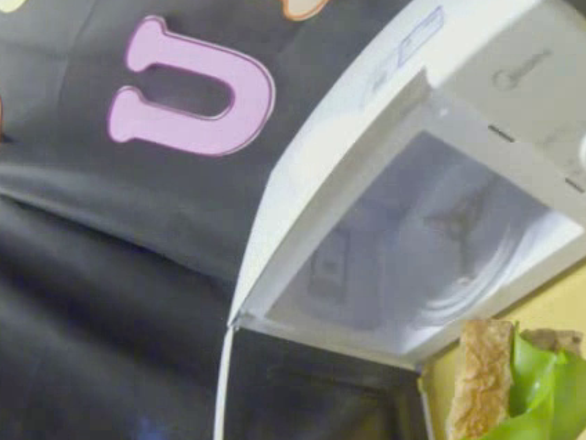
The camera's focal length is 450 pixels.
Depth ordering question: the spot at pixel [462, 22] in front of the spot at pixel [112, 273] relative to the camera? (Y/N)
Y.
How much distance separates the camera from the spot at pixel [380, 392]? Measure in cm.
43.8 cm.
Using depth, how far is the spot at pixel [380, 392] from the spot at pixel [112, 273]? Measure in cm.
81.5 cm.
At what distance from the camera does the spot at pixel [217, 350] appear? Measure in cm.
102.4 cm.
